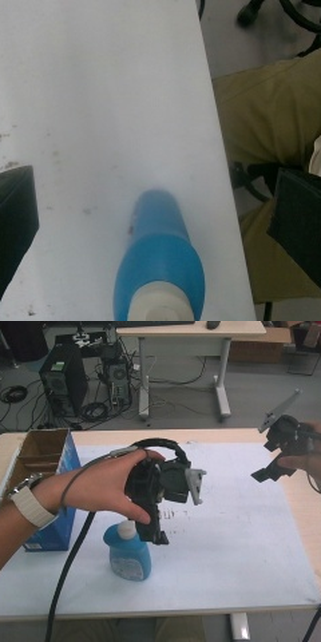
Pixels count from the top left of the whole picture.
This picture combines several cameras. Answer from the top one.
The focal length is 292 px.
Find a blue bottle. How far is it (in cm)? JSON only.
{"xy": [161, 261], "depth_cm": 16.2}
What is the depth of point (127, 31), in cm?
31.7
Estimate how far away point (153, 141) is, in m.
0.322
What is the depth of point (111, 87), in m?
0.322
